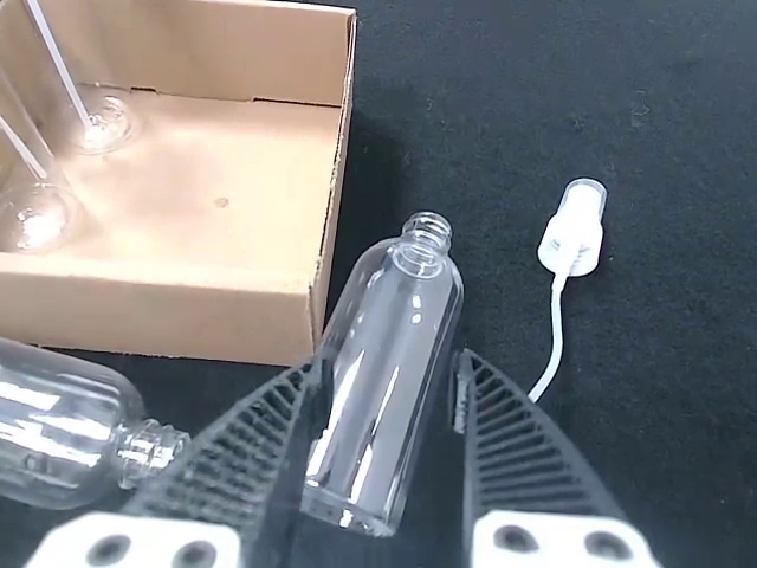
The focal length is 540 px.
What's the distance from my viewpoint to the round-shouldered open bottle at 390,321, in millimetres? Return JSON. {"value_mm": 172}
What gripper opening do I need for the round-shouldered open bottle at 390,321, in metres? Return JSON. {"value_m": 0.036}
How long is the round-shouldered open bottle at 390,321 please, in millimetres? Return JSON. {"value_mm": 110}
